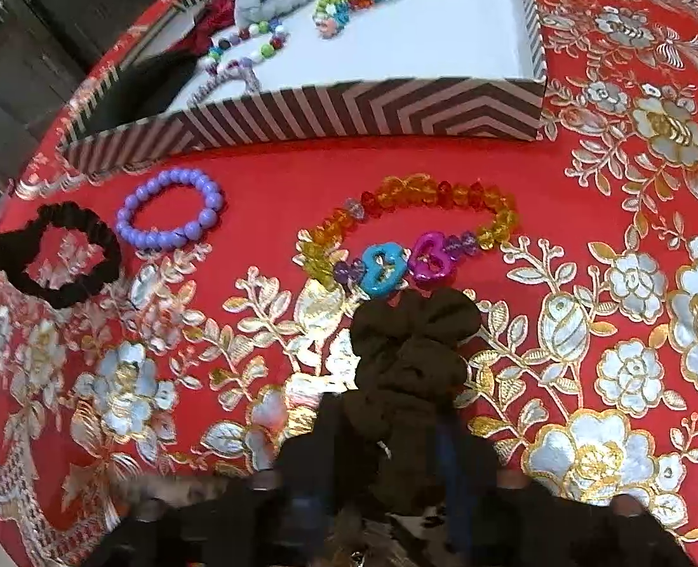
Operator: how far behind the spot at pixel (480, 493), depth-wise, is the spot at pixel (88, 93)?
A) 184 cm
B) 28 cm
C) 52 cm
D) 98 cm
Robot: B
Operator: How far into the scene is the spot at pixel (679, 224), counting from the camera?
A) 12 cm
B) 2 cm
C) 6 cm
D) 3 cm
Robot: A
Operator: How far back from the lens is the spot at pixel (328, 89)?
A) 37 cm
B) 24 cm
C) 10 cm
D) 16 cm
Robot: D
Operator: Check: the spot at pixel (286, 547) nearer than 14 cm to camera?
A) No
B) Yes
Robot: B
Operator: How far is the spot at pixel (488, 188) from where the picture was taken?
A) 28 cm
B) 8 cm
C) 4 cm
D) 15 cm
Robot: D
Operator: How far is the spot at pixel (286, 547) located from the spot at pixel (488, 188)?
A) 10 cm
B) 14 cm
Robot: B
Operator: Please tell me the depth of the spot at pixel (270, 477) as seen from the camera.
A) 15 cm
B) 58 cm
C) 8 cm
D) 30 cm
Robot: C
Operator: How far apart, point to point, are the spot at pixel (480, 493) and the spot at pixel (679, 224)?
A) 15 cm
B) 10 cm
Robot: A
